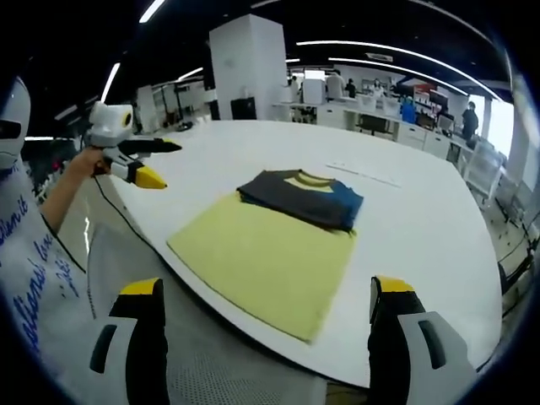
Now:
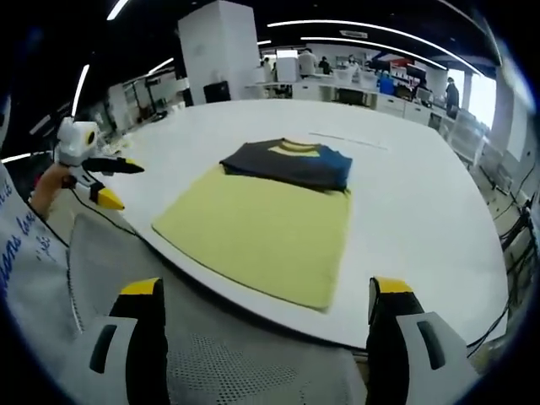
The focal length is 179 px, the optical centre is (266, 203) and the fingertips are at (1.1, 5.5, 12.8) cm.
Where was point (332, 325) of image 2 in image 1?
[315, 356]
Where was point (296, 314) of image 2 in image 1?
[285, 342]
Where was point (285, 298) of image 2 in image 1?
[277, 326]
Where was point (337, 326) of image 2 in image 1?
[319, 358]
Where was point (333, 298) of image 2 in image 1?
[319, 333]
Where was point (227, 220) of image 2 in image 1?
[236, 248]
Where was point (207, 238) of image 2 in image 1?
[216, 262]
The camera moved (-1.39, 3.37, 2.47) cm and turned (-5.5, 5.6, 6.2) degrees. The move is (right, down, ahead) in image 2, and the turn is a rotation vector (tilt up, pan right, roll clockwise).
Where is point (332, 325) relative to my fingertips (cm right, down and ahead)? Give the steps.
In image 1: (315, 356)
Lens distortion: too large to triangulate
Depth ≈ 17.5 cm
Right of the camera ≈ 8.3 cm
Down from the camera ≈ 15.4 cm
From the fingertips = (right, down, depth) - fingertips = (8.3, 15.4, 17.5) - (1.1, 5.5, 12.8) = (7.2, 9.9, 4.7) cm
Is that point where the fingertips would close? no
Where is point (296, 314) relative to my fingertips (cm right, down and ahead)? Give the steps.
In image 1: (285, 342)
Lens distortion: too large to triangulate
Depth ≈ 19.5 cm
Right of the camera ≈ 3.8 cm
Down from the camera ≈ 14.3 cm
From the fingertips = (right, down, depth) - fingertips = (3.8, 14.3, 19.5) - (1.1, 5.5, 12.8) = (2.7, 8.8, 6.7) cm
Is that point where the fingertips would close? no
